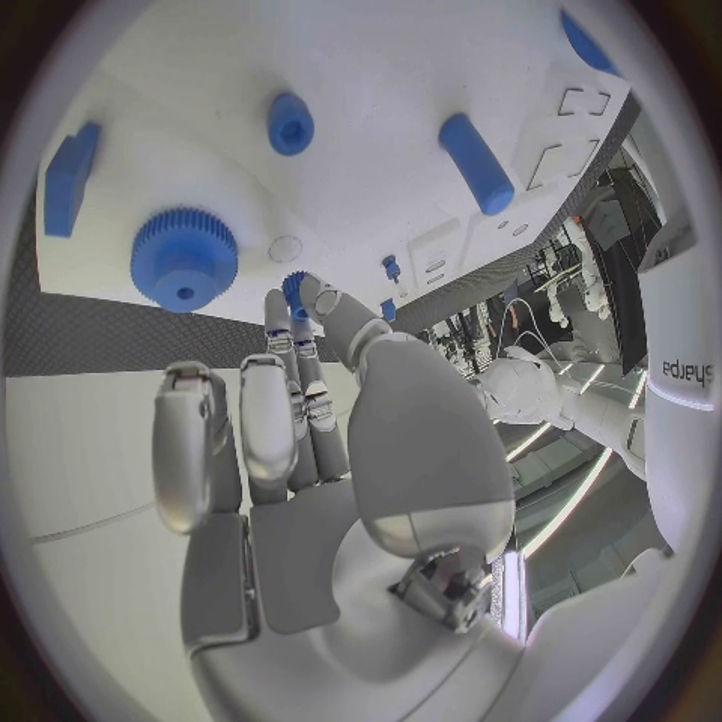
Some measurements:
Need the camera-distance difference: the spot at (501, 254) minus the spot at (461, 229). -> 3.6 inches
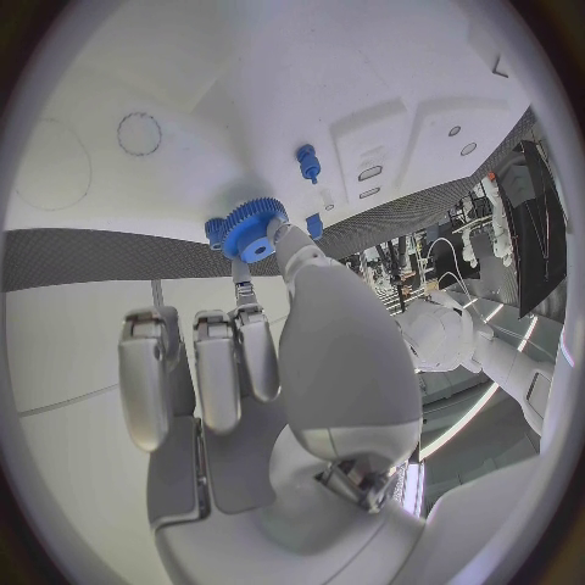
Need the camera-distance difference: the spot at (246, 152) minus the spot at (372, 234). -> -11.7 inches
